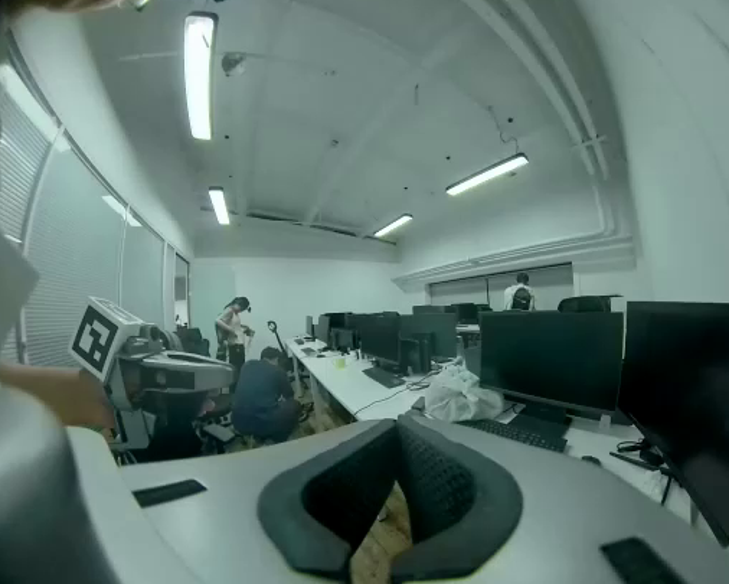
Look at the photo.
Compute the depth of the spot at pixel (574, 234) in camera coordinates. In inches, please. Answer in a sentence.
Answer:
Measured from the camera, the spot at pixel (574, 234) is 84.5 in away.
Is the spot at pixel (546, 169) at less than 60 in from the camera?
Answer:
No.
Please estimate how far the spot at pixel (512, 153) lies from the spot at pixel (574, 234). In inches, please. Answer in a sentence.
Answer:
Measured in 3D, the distance from the spot at pixel (512, 153) to the spot at pixel (574, 234) is 57.3 in.
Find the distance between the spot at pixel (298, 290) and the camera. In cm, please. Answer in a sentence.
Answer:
Relative to the camera, the spot at pixel (298, 290) sits at a depth of 496.5 cm.
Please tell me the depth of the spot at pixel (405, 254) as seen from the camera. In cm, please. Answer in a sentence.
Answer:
The estimated depth of the spot at pixel (405, 254) from the camera is 587.3 cm.
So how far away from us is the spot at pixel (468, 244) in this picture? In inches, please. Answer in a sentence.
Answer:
The z-distance from the camera to the spot at pixel (468, 244) is 155.6 in.
